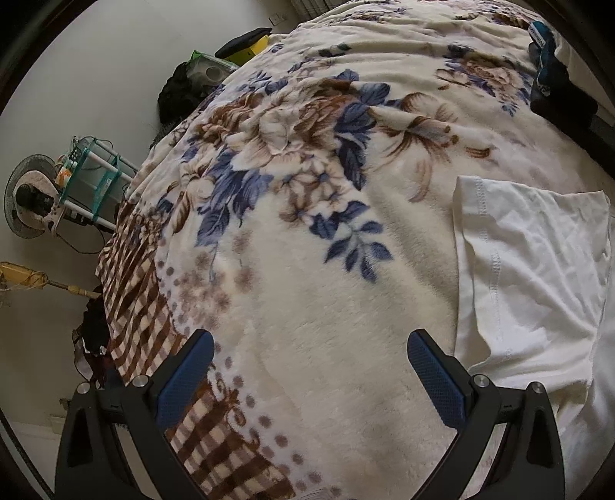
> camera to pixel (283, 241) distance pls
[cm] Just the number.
19.1
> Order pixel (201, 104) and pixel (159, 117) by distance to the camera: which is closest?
pixel (201, 104)
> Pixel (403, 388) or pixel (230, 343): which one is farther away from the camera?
pixel (230, 343)
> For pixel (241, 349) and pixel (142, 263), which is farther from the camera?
pixel (142, 263)
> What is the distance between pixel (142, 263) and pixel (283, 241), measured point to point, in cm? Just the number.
23.7
